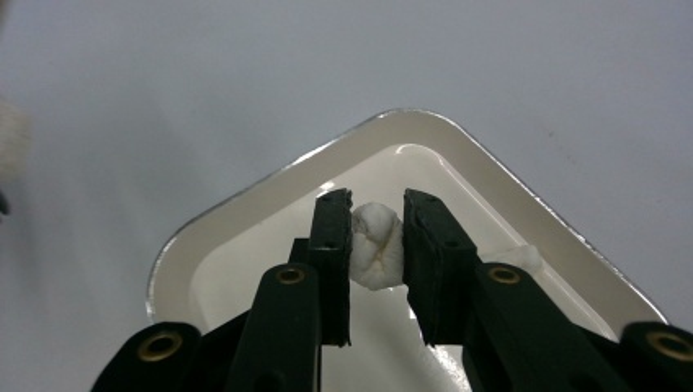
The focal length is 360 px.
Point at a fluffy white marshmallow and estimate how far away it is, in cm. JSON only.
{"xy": [376, 263], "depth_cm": 9.0}
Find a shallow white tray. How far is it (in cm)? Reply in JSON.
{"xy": [407, 151], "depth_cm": 17.8}
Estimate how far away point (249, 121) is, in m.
0.201
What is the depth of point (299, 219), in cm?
16.5
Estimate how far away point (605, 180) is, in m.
0.162
